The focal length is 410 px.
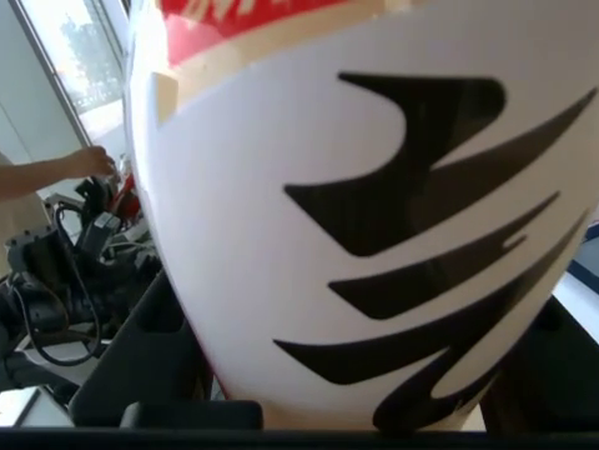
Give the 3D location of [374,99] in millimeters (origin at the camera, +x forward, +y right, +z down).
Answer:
(45, 8, -14)

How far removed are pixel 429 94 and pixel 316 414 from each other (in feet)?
0.183

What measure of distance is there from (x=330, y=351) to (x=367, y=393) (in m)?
0.011

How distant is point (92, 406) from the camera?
2.62 inches

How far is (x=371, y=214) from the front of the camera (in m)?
0.051

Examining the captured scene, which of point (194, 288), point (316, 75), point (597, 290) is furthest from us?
point (597, 290)

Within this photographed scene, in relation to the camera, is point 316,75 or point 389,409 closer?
point 316,75

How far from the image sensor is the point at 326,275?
0.182 feet

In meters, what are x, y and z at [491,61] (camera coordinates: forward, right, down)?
(0.045, 0.021, -0.018)

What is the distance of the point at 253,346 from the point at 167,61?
4.3 cm

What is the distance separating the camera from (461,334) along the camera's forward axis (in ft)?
0.204

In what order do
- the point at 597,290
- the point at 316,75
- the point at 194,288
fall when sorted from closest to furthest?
the point at 316,75 < the point at 194,288 < the point at 597,290

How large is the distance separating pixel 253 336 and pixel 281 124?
3.4cm

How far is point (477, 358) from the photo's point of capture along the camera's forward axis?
0.067 metres

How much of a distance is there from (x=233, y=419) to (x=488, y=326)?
1.63 inches

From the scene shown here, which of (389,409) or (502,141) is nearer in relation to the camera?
(502,141)

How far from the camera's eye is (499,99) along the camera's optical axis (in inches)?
1.82

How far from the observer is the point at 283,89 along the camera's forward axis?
4.6cm

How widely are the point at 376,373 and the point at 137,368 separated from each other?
0.137ft

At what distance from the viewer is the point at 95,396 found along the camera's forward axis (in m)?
0.068

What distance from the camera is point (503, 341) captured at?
0.067 metres

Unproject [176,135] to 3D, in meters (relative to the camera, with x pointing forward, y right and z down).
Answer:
(0.052, -0.015, -0.011)

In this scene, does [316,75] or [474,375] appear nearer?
[316,75]
